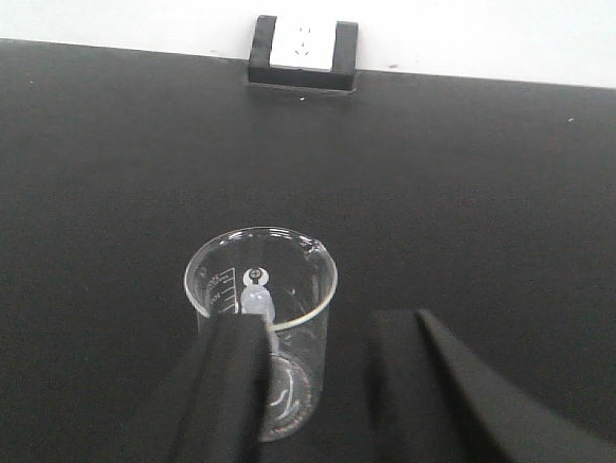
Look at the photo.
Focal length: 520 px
Prompt: How far from the camera would you say pixel x=2, y=234 is? [cm]
Response: around 42.9cm

Prompt: Depth estimate for pixel x=245, y=181, please. [cm]
Response: around 50.6cm

Prompt: How far apart are pixel x=2, y=234 and pixel x=327, y=379 in real space, point to point? [cm]
Response: around 29.2cm

Prompt: Looking at this photo, is pixel x=515, y=322 or pixel x=524, y=14 farther from where the picture was taken?
Response: pixel x=524, y=14

Prompt: hey which is further back, pixel x=203, y=443 or pixel x=445, y=260
Response: pixel x=445, y=260

